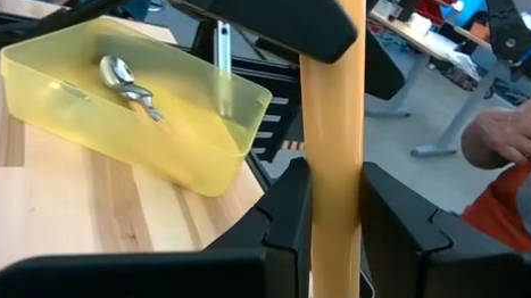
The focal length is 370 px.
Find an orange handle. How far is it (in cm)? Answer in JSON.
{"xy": [332, 82], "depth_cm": 9.2}
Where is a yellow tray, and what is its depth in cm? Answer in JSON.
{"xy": [192, 147], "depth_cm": 36.1}
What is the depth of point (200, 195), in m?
0.389
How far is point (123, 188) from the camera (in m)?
0.353
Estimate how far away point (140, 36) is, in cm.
51.5
